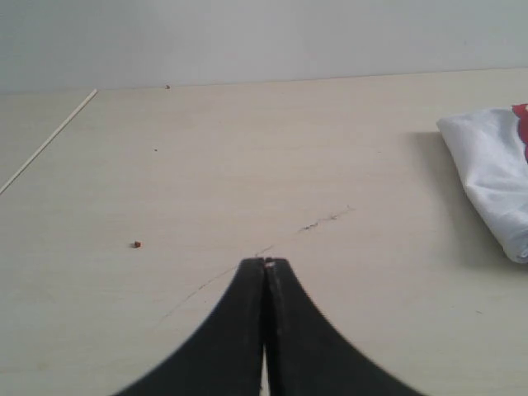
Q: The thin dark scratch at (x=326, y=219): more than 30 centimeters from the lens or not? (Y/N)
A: Y
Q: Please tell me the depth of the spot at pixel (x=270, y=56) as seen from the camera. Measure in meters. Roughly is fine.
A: 0.65 meters
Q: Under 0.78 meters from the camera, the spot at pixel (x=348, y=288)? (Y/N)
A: Y
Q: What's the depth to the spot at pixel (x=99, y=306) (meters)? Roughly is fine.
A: 0.33 meters
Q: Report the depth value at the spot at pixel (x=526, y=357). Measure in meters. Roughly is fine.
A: 0.27 meters
